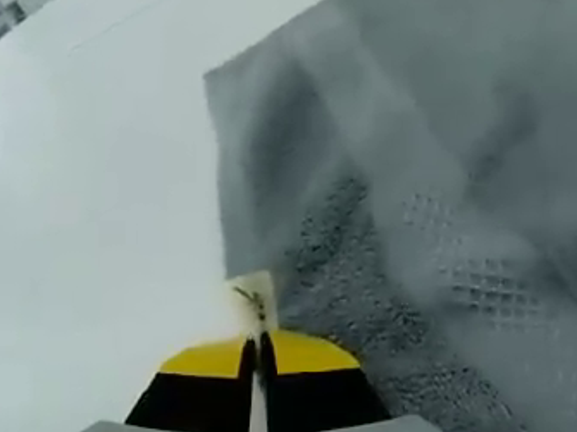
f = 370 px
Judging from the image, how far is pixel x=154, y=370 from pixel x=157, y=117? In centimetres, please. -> 15.9
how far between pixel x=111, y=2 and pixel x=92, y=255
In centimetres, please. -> 47.4
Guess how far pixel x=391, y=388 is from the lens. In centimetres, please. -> 10.6
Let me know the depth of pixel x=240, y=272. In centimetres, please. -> 14.5
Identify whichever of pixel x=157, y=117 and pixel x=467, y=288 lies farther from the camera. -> pixel x=157, y=117
